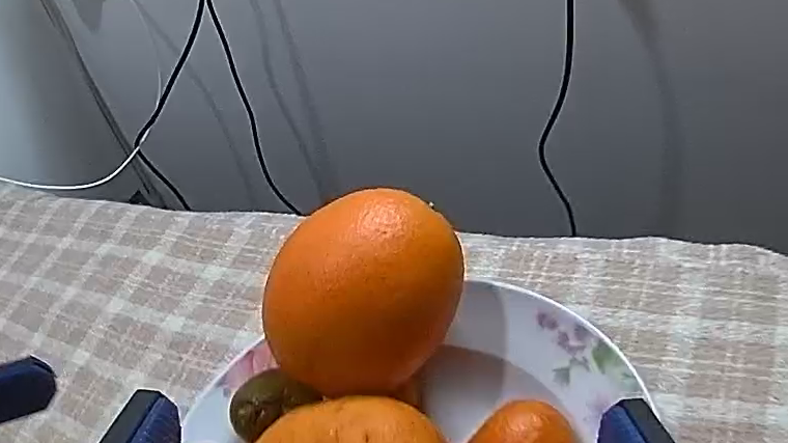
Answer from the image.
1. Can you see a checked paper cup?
No.
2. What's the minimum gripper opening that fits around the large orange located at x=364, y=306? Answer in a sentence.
The width of the large orange located at x=364, y=306 is 62 mm.
